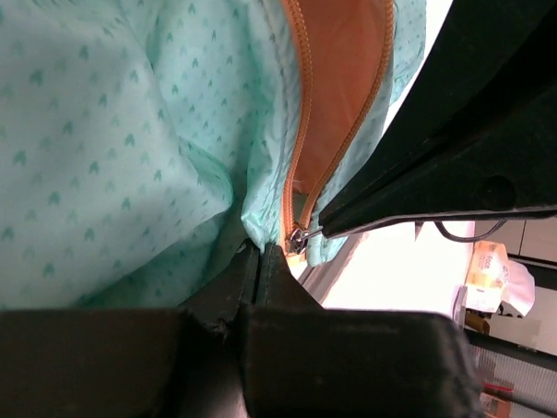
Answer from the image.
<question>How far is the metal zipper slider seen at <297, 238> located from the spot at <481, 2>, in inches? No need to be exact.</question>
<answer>4</answer>
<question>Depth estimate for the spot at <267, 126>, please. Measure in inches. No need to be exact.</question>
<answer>5</answer>
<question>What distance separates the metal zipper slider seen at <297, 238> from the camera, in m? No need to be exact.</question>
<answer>0.16</answer>
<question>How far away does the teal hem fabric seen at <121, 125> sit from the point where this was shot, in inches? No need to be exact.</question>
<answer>4</answer>
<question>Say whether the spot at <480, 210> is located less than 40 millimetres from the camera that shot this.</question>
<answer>No</answer>
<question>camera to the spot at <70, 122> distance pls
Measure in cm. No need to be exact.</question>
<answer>8</answer>
